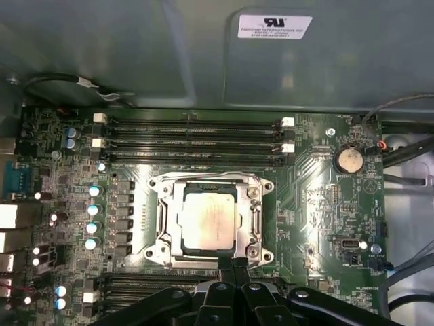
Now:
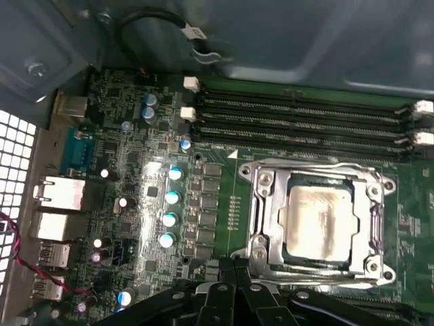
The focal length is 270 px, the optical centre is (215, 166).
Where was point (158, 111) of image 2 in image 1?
[80, 140]
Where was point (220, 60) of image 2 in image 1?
[123, 96]
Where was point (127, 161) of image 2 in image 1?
[58, 183]
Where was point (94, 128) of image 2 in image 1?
[29, 158]
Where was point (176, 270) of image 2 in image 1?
[103, 266]
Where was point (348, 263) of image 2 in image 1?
[233, 251]
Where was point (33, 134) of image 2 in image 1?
out of view
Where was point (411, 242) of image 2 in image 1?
[287, 229]
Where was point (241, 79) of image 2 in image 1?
[147, 107]
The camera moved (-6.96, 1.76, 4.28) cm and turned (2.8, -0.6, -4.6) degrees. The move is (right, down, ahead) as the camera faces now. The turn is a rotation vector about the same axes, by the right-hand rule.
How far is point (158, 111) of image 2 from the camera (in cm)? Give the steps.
In image 1: (80, 140)
Lens distortion: small
With the camera's turn undone = (80, 140) rotated by (-2.8, 0.6, 4.6) degrees = (86, 143)
Disparity in x = 86 - 158 = -72 px
Pixels from centre = 86 - 215 = -129 px
Depth = (focal length · move right - pixels from centre · move ahead) / disparity = (270 · (-6.96) - (-129) · 4.28) / (-72) = (-1879.2 - (-552.12)) / (-72) = -1327.08 / (-72) = 18.4 cm
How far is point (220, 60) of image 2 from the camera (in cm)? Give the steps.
In image 1: (123, 96)
Lens distortion: small
With the camera's turn undone = (123, 96) rotated by (-2.8, 0.6, 4.6) degrees = (133, 103)
Disparity in x = 133 - 220 = -87 px
Pixels from centre = 133 - 215 = -82 px
Depth = (focal length · move right - pixels from centre · move ahead) / disparity = (270 · (-6.96) - (-82) · 4.28) / (-87) = (-1879.2 - (-350.96)) / (-87) = -1528.24 / (-87) = 17.6 cm
